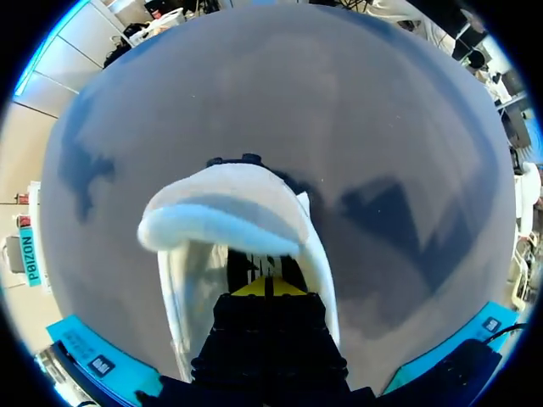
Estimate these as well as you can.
Depth estimate for the point at <170, 147>, please. Measure in inches. Answer: about 6.4 inches
Estimate the distance between the camera and the point at <397, 281>. Measure in inches. Answer: about 5.7 inches
Is the point at <175, 80> at less than 3.3 inches from the camera? Answer: no
Guess how far the point at <316, 180> is from the lens. Measure in inches. Answer: about 6.0 inches
